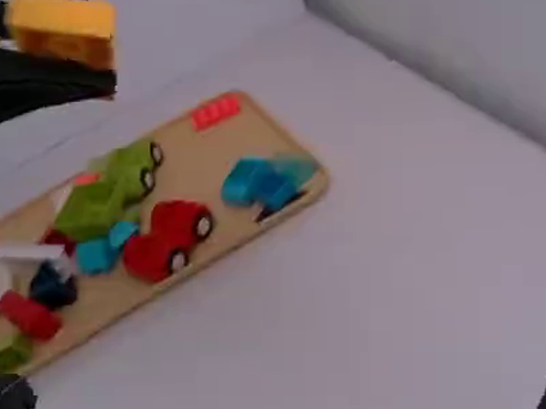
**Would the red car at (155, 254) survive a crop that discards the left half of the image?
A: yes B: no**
B

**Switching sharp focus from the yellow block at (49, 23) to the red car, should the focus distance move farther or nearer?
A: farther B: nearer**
A

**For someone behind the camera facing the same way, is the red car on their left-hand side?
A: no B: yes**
B

